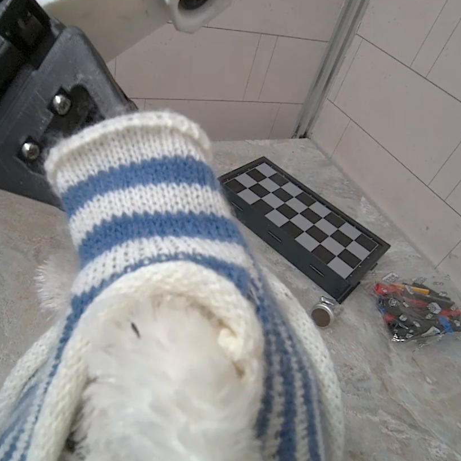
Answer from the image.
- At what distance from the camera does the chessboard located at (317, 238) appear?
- 55 cm
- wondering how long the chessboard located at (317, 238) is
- 24 cm
